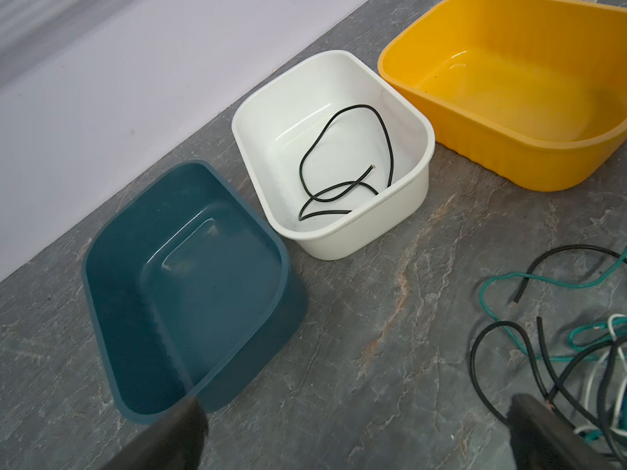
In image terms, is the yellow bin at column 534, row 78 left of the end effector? nope
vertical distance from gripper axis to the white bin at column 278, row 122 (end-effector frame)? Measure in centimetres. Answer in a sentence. In the tool frame, the up-or-down offset from the tool line to the white bin at column 278, row 122 is 3.6 cm up.
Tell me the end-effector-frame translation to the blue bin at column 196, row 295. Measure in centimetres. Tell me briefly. You'd move 16.5 cm left, 11.3 cm down and 21.7 cm forward.
